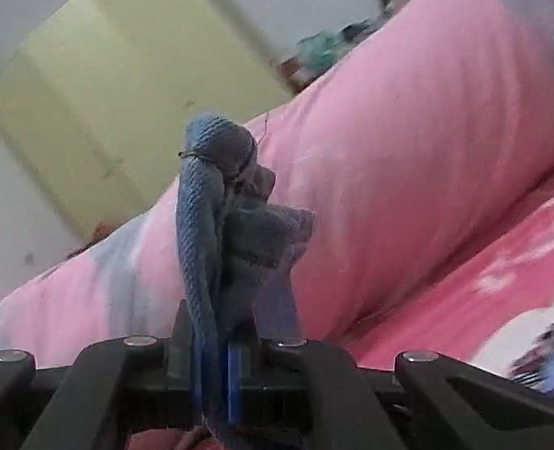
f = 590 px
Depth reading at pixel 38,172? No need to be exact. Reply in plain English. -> Pixel 38,172 lies at roughly 229 centimetres from the camera.
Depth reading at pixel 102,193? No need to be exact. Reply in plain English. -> Pixel 102,193 lies at roughly 225 centimetres from the camera.
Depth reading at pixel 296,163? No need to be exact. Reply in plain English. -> Pixel 296,163 lies at roughly 65 centimetres from the camera.
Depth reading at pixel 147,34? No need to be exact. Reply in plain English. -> Pixel 147,34 lies at roughly 211 centimetres from the camera.
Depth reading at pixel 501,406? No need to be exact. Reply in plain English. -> Pixel 501,406 lies at roughly 8 centimetres from the camera.
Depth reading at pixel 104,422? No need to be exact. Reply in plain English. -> Pixel 104,422 lies at roughly 7 centimetres from the camera.
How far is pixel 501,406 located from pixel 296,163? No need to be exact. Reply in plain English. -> In the real scene, pixel 501,406 and pixel 296,163 are separated by 58 centimetres, point to point.
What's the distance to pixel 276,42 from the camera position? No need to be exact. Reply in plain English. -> As far as I can tell, pixel 276,42 is 237 centimetres from the camera.
